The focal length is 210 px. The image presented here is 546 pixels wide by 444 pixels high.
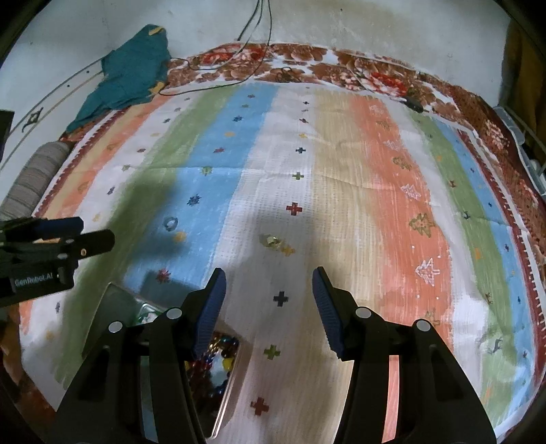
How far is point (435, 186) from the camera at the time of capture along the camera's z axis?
0.290m

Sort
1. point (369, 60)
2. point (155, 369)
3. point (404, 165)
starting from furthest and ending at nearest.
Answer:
point (369, 60) > point (404, 165) > point (155, 369)

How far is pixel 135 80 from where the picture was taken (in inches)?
20.90

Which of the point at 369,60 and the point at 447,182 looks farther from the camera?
the point at 369,60

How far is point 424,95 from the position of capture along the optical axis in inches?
19.30

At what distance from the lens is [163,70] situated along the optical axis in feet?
2.014

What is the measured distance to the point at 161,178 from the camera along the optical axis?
31.0cm

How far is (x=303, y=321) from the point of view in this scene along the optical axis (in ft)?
0.617

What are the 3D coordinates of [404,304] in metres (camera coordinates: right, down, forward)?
(0.150, 0.092, 0.191)

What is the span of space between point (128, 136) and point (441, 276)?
0.678m

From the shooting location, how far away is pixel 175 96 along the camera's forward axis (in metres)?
0.514

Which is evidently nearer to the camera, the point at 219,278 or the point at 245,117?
the point at 219,278

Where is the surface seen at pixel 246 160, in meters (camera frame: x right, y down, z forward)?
(-0.042, -0.100, 0.320)

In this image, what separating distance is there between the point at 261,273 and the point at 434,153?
45.0cm

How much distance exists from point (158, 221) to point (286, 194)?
18.2 cm

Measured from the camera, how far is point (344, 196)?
0.270 m

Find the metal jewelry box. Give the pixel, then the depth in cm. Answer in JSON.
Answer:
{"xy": [113, 300], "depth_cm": 15.0}

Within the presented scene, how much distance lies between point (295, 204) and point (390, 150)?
236mm
